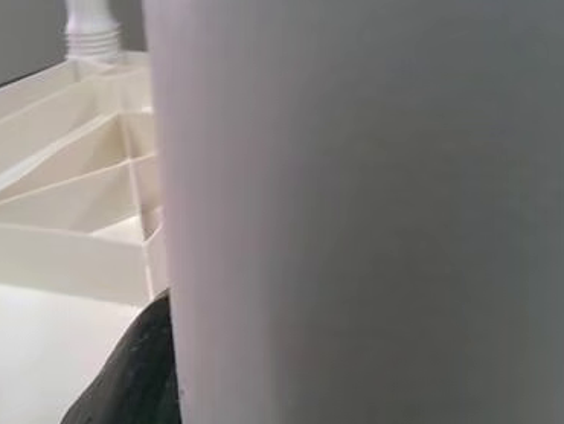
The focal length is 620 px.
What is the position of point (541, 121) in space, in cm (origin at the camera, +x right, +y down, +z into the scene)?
(1.9, -0.7, 4.6)

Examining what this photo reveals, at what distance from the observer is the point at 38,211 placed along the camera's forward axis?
1.061 ft

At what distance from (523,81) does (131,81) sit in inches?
20.88

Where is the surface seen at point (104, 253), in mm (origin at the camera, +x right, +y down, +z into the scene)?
(-81, 19, 284)

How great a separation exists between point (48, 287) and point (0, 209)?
0.058 metres

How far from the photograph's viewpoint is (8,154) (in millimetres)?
413

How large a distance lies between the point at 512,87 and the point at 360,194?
0.014m

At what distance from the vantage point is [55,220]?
324 mm

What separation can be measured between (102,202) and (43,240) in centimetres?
5.9

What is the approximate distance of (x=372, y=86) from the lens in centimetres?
4.5

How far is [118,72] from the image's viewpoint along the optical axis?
56.7cm

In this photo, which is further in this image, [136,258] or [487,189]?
[136,258]

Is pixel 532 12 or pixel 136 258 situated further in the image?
pixel 136 258

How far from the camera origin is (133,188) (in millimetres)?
351

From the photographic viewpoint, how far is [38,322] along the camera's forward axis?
262 millimetres

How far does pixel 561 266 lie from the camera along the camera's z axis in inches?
2.04

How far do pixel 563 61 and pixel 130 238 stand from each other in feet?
0.967

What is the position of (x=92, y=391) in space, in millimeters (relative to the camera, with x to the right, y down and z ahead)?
(-20, 19, 66)

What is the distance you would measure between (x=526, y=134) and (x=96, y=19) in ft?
1.962

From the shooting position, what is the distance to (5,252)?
11.47 inches
